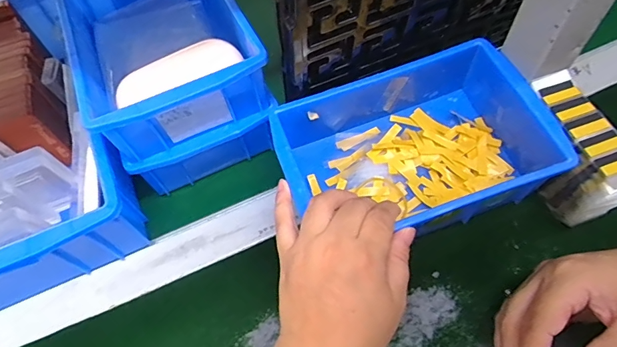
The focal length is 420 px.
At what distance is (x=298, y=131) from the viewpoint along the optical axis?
375 millimetres

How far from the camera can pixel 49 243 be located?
278mm

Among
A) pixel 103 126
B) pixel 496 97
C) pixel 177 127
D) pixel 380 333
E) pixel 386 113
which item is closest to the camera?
pixel 380 333

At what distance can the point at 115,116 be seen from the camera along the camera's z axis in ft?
0.931

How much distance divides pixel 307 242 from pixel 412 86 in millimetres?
198

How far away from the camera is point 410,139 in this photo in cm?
37.4

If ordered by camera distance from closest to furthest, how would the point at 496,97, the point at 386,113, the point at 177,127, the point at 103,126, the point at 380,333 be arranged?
the point at 380,333
the point at 103,126
the point at 177,127
the point at 496,97
the point at 386,113

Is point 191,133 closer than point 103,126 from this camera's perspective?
No

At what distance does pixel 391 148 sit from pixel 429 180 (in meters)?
0.042

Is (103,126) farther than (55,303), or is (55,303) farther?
(55,303)

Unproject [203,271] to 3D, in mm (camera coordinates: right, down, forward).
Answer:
(-85, 80, 345)

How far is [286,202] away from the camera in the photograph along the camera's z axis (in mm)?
300

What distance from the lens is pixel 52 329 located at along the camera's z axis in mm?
326

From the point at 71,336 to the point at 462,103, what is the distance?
15.04 inches

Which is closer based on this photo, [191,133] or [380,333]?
[380,333]

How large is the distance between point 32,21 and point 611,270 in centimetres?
53.9

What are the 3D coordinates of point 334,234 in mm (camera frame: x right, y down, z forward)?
(16, 38, 263)

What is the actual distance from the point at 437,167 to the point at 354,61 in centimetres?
11.4

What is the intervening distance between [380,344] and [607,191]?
19.3 centimetres

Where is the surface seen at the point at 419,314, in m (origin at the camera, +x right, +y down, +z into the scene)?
(0.083, 0.106, 0.318)

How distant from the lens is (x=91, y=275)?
35.2 cm

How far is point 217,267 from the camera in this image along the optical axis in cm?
34.7

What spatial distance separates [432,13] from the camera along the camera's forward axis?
12.83 inches
